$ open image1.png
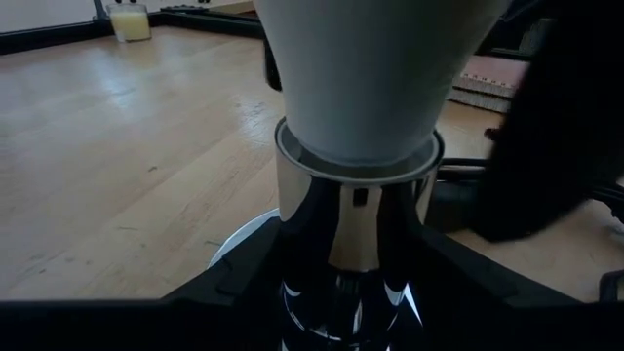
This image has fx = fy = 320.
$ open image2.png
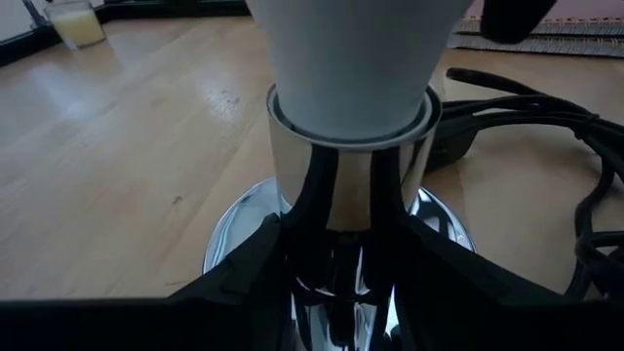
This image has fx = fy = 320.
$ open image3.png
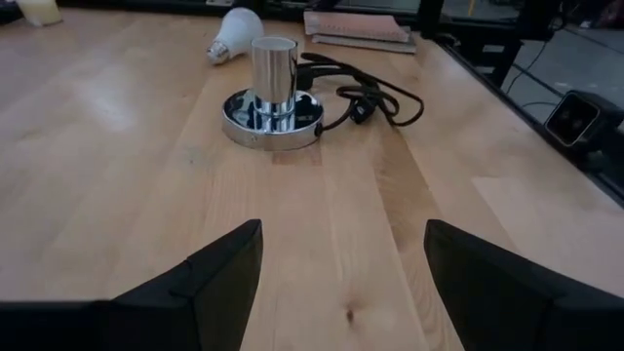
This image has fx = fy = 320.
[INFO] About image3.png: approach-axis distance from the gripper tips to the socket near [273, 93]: 7.8 inches
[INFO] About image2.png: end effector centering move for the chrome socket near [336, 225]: 0.2 inches to the left and 0.6 inches up
